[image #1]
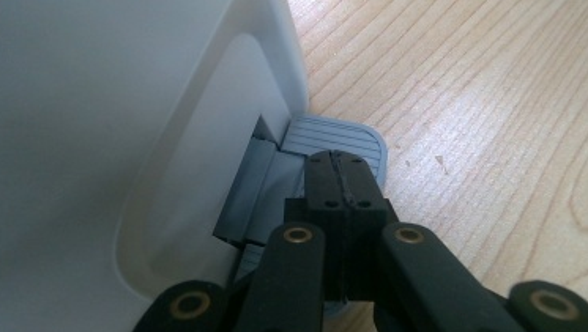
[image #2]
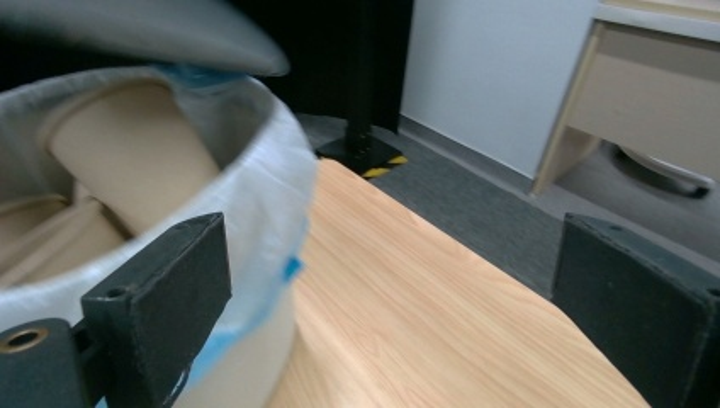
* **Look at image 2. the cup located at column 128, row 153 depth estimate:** 18.7 centimeters
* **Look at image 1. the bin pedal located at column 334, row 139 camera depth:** 11.5 centimeters
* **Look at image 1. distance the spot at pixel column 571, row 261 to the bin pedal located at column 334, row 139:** 7.9 centimeters
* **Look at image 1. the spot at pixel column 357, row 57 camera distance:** 15.0 centimeters
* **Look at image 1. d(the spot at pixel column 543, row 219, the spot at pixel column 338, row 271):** 7.5 centimeters
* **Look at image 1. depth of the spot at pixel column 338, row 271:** 7.8 centimeters
